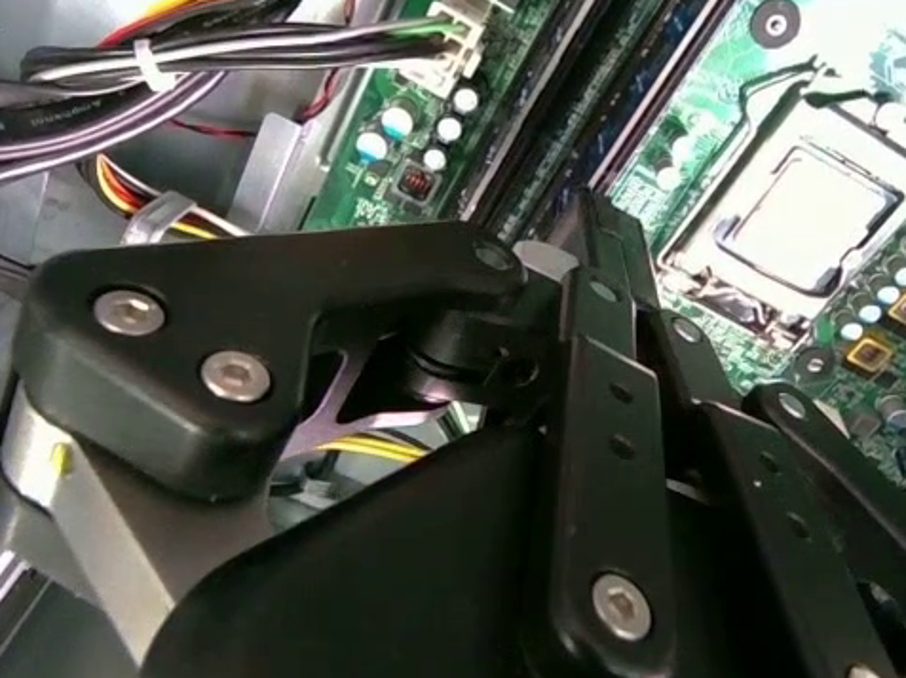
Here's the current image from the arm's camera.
Determine the physical width of the CPU socket. No need to be exact. Use a full sentence.
=> For the CPU socket, the width is 66 mm.
Tell me the distance between the camera and the CPU socket. No need to be exact. Use a full sentence.
=> Measured from the camera, the CPU socket is 199 mm away.
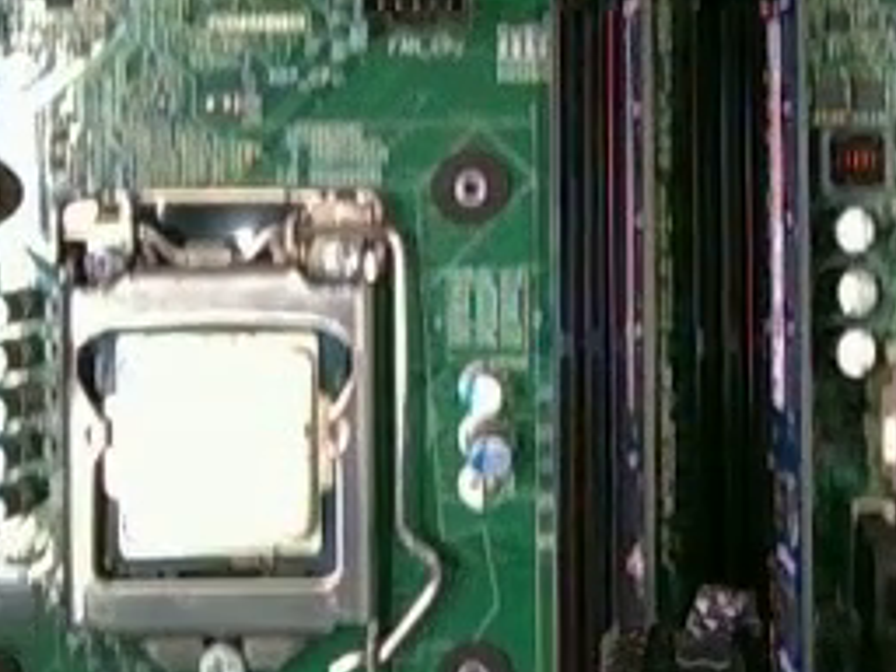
Tell me the distance between the camera and the CPU socket. No need to be exact. Use a full sentence.
=> Measured from the camera, the CPU socket is 208 mm away.
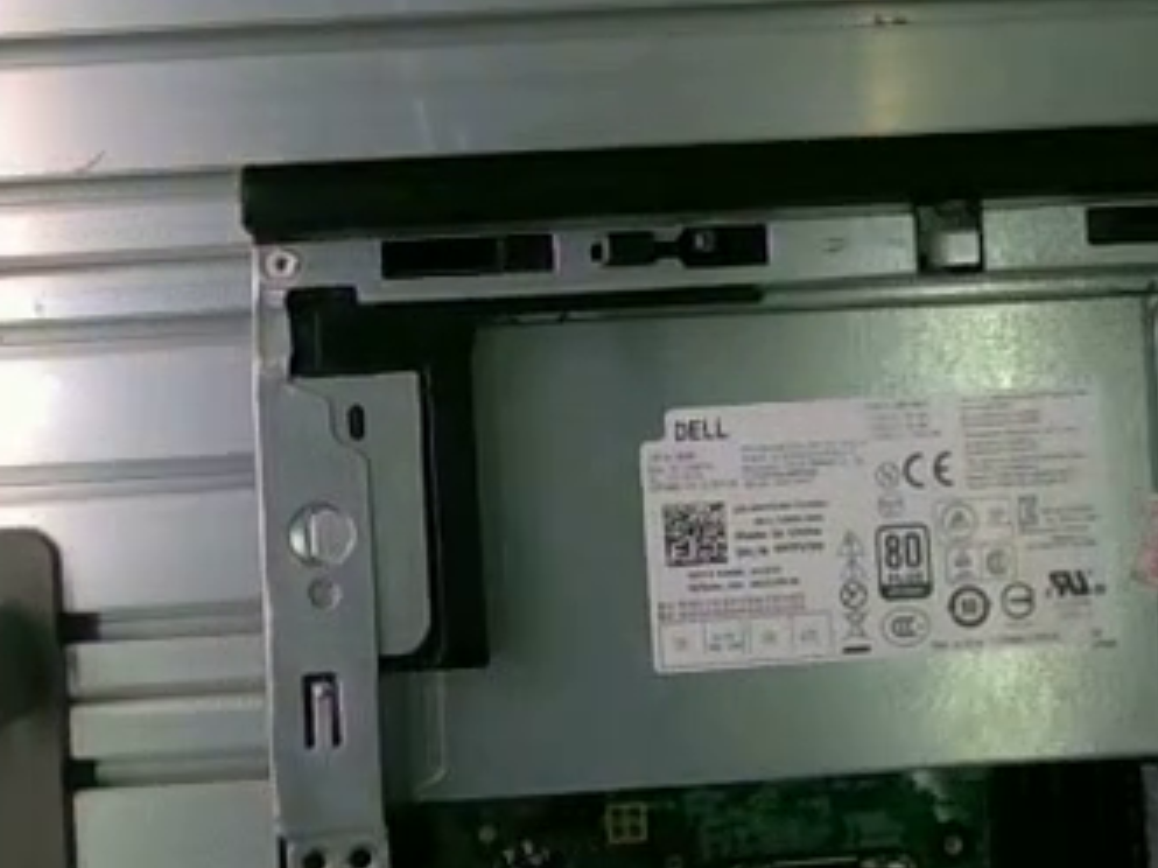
Tell me the distance between the camera and the white label at (834, 530). No need to be exact. Use a full sentence.
=> Measured from the camera, the white label at (834, 530) is 225 mm away.
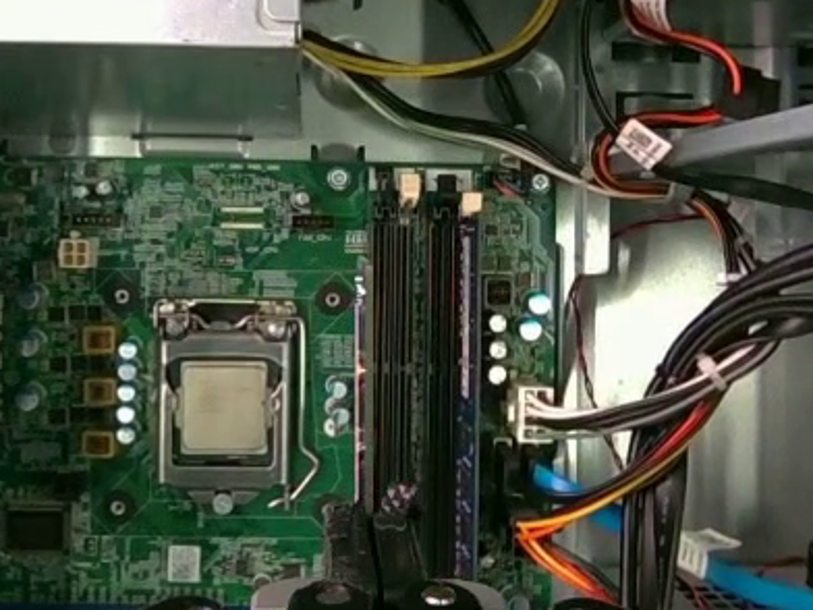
Tell me the distance between the camera and the CPU socket. No need to be exact. Use a full sentence.
=> Measured from the camera, the CPU socket is 287 mm away.
